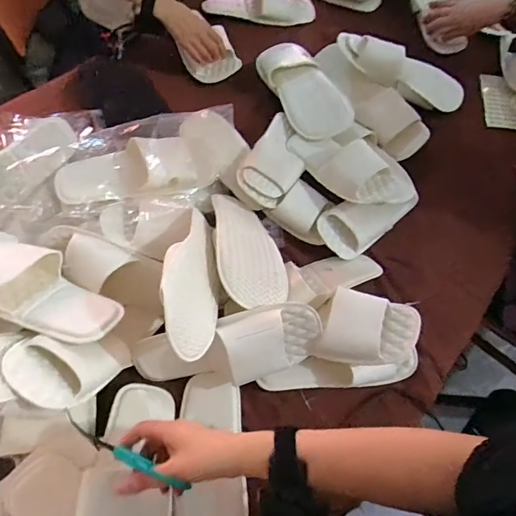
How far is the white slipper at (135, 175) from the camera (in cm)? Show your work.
Opposite edges: (54, 180), (215, 163)
Actual size across the line of sight ~ 27.3 cm
Size in the image = sqrt((215 - 54)**2 + (180 - 163)**2) = 162 px
Focal length ~ 430 px
Distance = focal length * actual size / size in the image = 430 * 27.3 / 162 = 72.5 cm
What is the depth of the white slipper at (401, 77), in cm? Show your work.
Opposite edges: (338, 36), (462, 104)
Actual size across the line of sight ~ 28.9 cm
Size in the image = sqrt((462 - 338)**2 + (104 - 36)**2) = 141 px
Distance = focal length * actual size / size in the image = 430 * 28.9 / 141 = 88.1 cm
